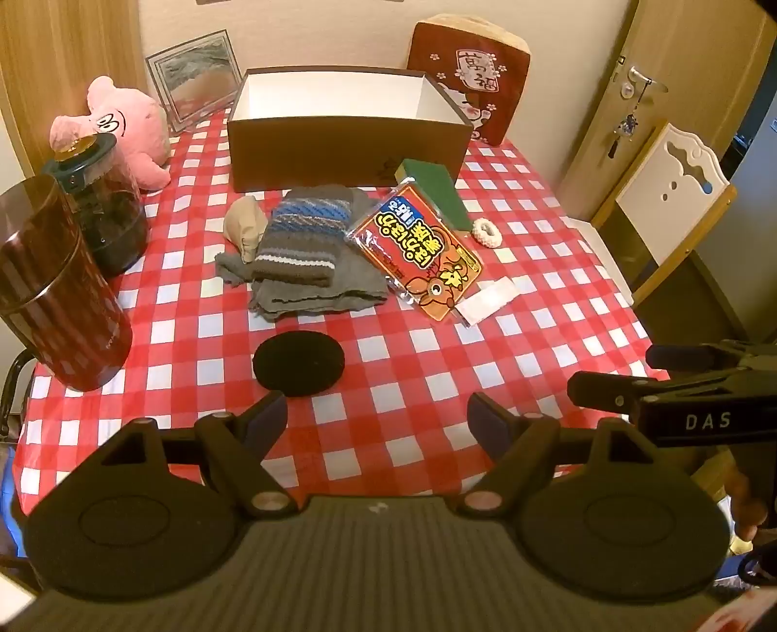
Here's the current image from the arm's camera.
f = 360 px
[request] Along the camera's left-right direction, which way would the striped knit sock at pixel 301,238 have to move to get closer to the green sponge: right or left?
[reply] Right.
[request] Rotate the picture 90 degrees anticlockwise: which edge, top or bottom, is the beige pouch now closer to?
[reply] Bottom.
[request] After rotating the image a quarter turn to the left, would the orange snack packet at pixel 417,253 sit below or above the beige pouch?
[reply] Above.
